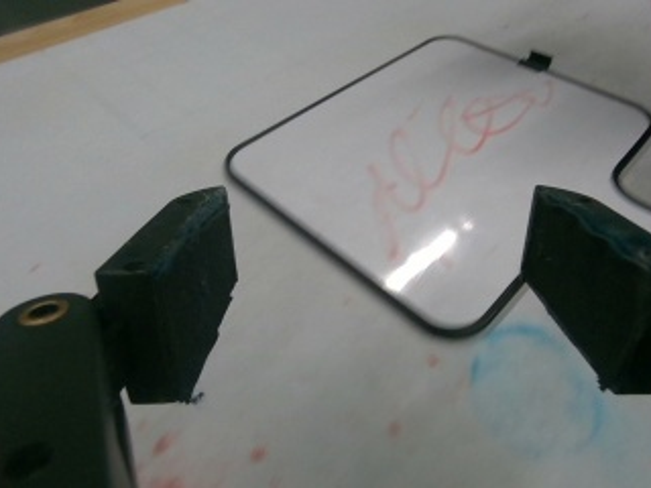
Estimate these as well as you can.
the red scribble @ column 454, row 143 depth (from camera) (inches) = 9.4
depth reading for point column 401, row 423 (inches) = 5.9
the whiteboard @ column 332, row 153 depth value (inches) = 9.4
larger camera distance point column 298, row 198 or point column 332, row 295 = point column 298, row 198
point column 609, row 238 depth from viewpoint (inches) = 3.1
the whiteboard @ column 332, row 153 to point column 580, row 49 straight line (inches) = 8.4
